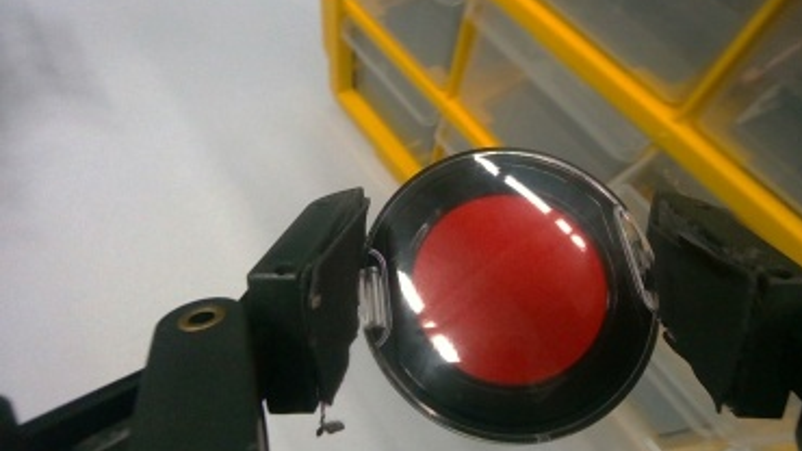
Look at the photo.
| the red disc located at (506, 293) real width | 32 mm |
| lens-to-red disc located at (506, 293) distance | 78 mm |
